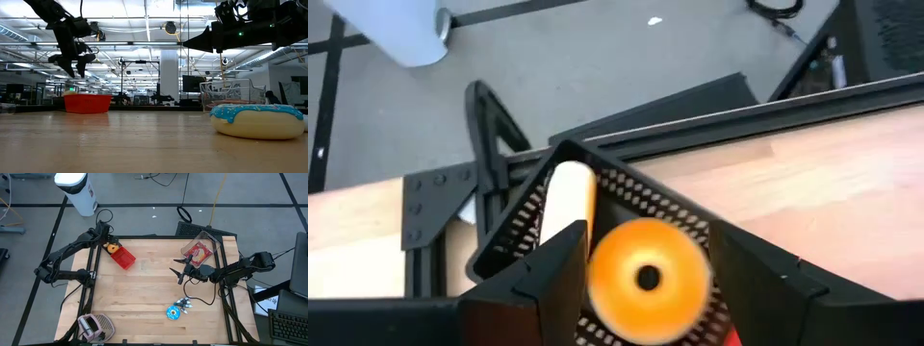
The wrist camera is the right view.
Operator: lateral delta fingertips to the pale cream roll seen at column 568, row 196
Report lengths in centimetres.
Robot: Probably 3.8 centimetres left.
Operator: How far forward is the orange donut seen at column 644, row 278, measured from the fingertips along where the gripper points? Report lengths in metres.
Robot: About 0.068 metres.
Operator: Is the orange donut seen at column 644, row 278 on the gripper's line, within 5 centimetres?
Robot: No
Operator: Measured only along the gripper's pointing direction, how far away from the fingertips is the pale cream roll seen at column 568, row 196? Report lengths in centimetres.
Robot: Roughly 6.0 centimetres ahead of the tips.
